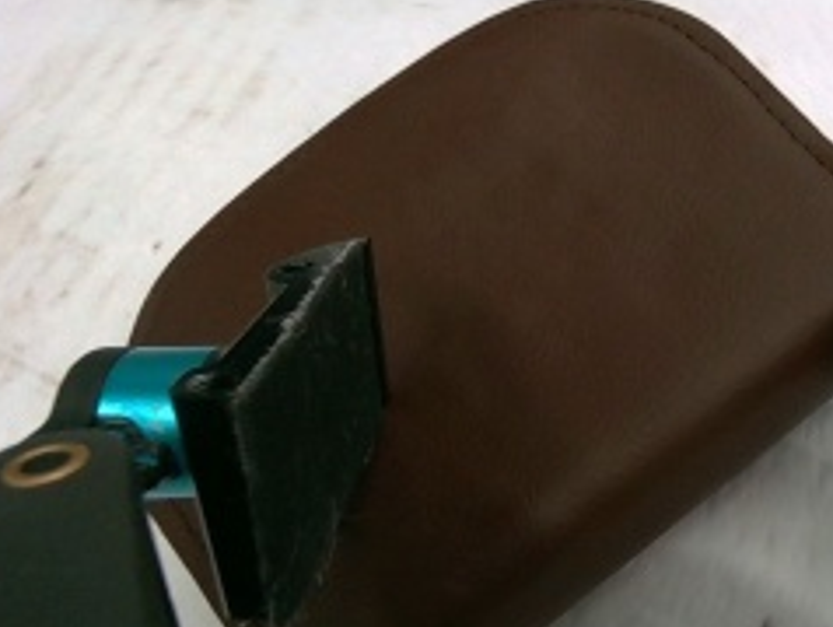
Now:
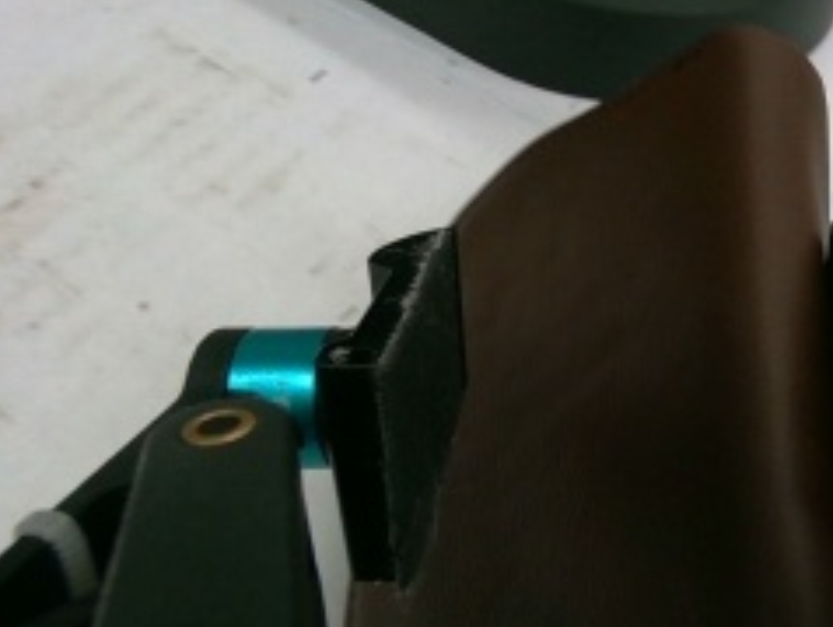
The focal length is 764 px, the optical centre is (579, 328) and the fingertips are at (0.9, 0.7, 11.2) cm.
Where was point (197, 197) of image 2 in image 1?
[184, 127]
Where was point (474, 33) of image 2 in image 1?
out of view
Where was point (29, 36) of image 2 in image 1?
[6, 32]
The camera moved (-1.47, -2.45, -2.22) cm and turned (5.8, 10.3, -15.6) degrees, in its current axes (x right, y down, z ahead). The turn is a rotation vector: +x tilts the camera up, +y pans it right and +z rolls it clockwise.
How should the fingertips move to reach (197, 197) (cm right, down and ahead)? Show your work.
Same point in image 1: (184, 127)
Lens distortion: small
With the camera's turn undone = (184, 127) rotated by (-5.8, -10.3, 15.6) degrees = (75, 65)
Shift in y = 65 − 197 = -132 px
Pixels from centre = 65 − 328 = -263 px
Depth = (focal length × move down − pixels from centre × move ahead) / shift = (764 × (-2.45) − (-263) × (-2.22)) / (-132) = (-1871.8 − 583.86) / (-132) = -2455.66 / (-132) = 18.6 cm
Right of the camera = (x − centre x) × depth / focal length = (197 − 579) × 18.6 / 764 = -9.3 cm
Down from the camera = (y − centre y) × depth / focal length = (197 − 328) × 18.6 / 764 = -3.2 cm
From the fingertips = (right, down, depth) − fingertips = (-9.3, -3.2, 18.6) − (0.9, 0.7, 11.2) = (-10.2, -3.9, 7.4) cm
Between the fingers? no
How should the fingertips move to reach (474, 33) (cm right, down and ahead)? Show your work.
Same point in image 1: out of view, so can't triangulate
Depth ≈ 21.2 cm
Right of the camera = (x − centre x) × depth / focal length = (474 − 579) × 21.2 / 764 = -2.9 cm
Down from the camera = (y − centre y) × depth / focal length = (33 − 328) × 21.2 / 764 = -8.2 cm
From the fingertips = (right, down, depth) − fingertips = (-2.9, -8.2, 21.2) − (0.9, 0.7, 11.2) = (-3.8, -8.9, 10.0) cm
Between the fingers? no
